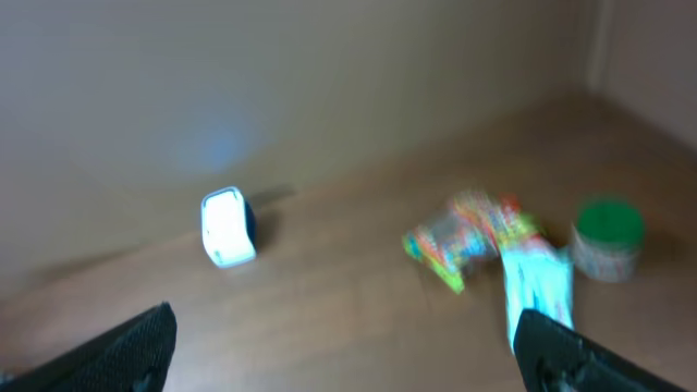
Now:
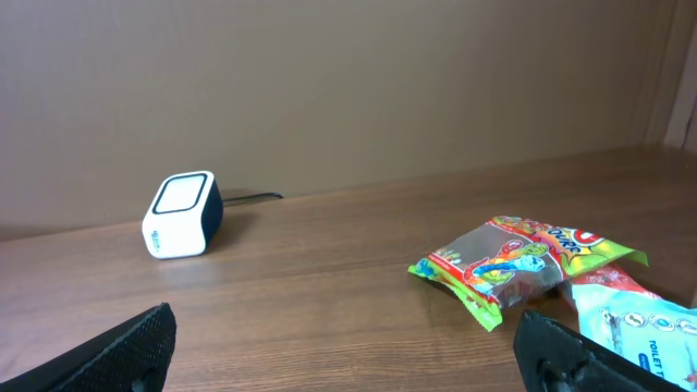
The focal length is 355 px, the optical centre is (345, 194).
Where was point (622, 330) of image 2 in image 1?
[526, 279]
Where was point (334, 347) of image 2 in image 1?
[368, 313]
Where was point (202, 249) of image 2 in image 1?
[254, 256]
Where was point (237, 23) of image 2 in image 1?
[230, 74]
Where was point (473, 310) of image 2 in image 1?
[447, 281]
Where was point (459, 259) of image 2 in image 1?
[435, 243]
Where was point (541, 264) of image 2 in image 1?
[484, 248]
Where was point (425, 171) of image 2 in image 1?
[403, 148]
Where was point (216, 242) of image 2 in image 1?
[259, 244]
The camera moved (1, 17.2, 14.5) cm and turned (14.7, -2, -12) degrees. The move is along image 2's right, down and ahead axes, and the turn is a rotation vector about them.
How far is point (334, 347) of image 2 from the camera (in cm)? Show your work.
In image 1: (368, 313)
Lens distortion: small
Without the rotation = (368, 313) rotated by (-14.7, 2, 12) degrees = (345, 430)
Parallax in y = 430 − 347 = 83 px
Pixels from centre = 430 − 194 = 236 px
Depth = (focal length × move down − pixels from centre × move ahead) ÷ parallax = (355 × 17.2 − 236 × 14.5) ÷ 83 = (6106 − 3422) ÷ 83 = 2684 ÷ 83 = 32.3 cm
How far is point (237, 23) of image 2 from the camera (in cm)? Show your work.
In image 1: (230, 74)
Lens distortion: small
Without the rotation = (230, 74) rotated by (-14.7, 2, 12) degrees = (266, 151)
Parallax in y = 151 − 23 = 128 px
Pixels from centre = 151 − 194 = -43 px
Depth = (focal length × move down − pixels from centre × move ahead) ÷ parallax = (355 × 17.2 − (-43) × 14.5) ÷ 128 = (6106 − (-623.5)) ÷ 128 = 6729.5 ÷ 128 = 52.6 cm
